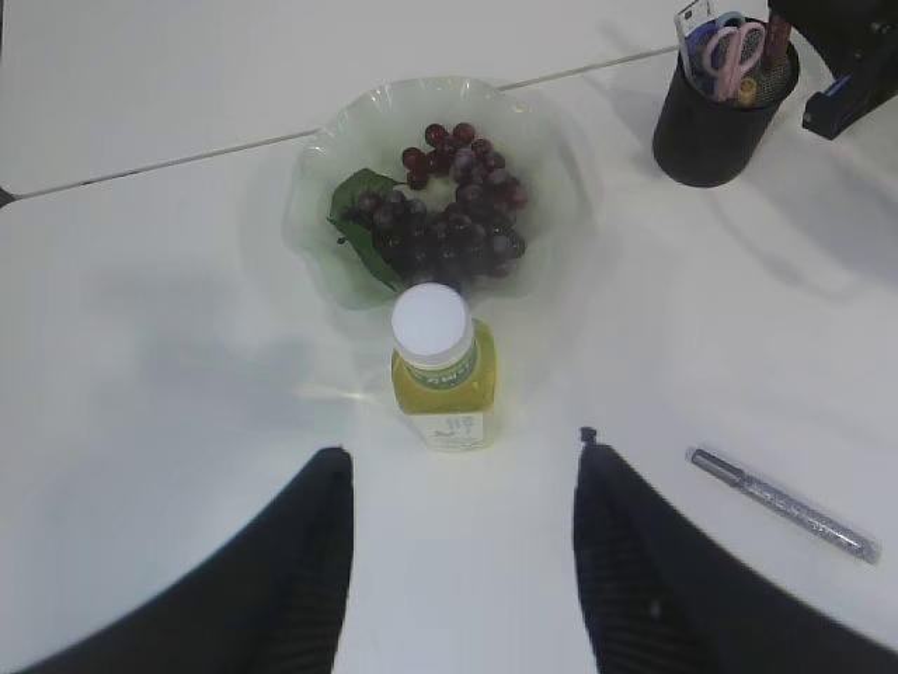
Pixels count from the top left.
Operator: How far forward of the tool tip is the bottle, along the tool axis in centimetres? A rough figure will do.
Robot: About 20 cm.
